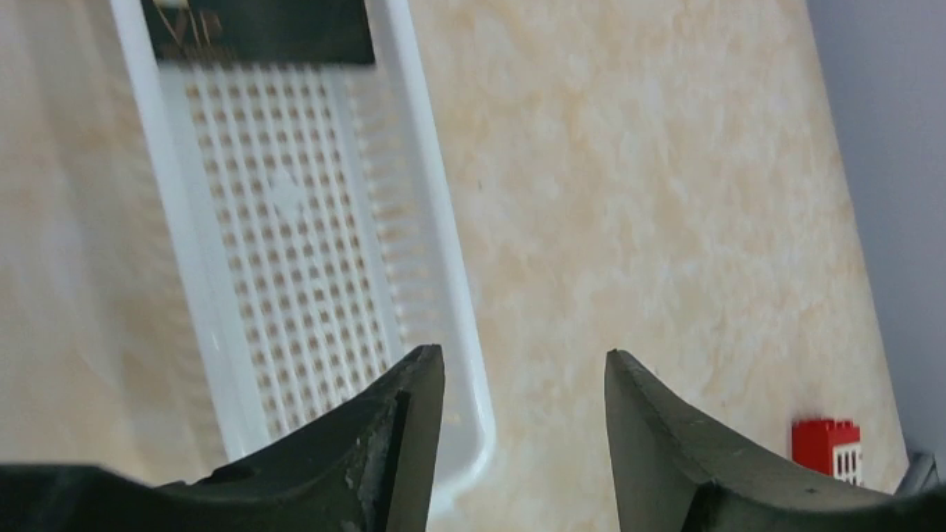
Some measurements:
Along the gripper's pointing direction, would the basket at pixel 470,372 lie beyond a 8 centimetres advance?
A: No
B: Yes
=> A
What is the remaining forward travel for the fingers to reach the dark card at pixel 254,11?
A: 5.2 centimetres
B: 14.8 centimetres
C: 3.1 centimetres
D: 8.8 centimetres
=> B
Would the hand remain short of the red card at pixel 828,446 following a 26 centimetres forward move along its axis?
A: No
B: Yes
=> A
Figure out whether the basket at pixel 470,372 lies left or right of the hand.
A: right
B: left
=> B
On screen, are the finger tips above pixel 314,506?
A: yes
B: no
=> A
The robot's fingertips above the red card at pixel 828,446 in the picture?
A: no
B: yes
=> B
